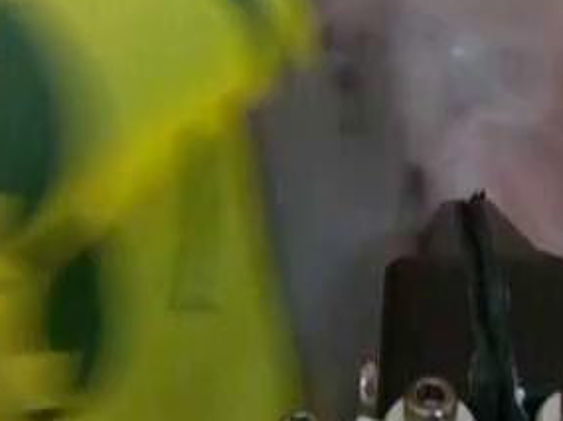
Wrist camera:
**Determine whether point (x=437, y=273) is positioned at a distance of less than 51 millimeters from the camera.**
No.

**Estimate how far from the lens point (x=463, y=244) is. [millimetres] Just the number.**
119

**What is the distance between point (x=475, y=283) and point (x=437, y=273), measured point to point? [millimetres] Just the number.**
7

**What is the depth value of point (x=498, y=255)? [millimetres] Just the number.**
111

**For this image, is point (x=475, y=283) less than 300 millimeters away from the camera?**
Yes.

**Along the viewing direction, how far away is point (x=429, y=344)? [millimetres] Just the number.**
100

